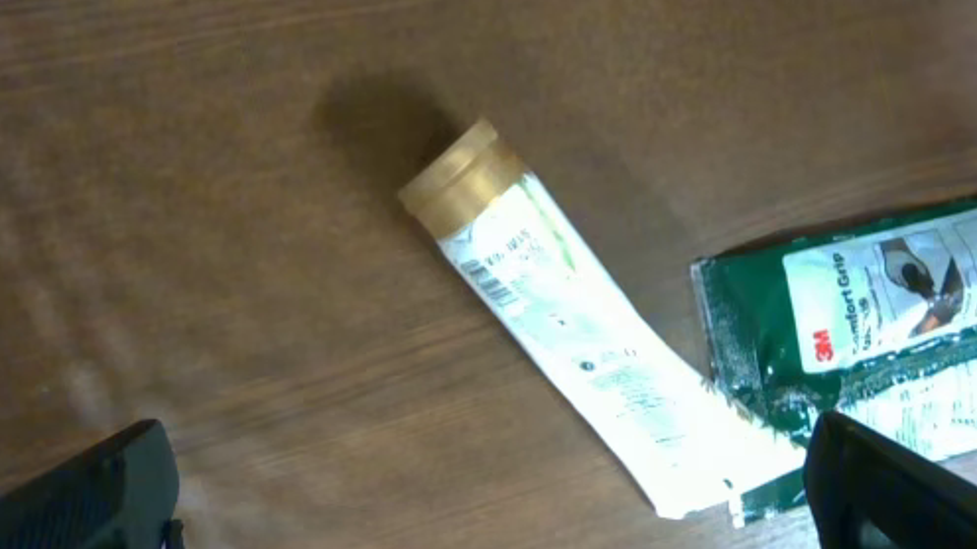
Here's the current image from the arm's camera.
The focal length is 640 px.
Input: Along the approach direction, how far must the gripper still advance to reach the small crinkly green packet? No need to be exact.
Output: About 194 mm.
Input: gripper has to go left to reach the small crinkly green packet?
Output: Nope.
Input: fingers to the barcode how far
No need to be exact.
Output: About 159 mm.
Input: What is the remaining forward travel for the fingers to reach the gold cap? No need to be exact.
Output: About 152 mm.
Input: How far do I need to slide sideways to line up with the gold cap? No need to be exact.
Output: Left 8 mm.
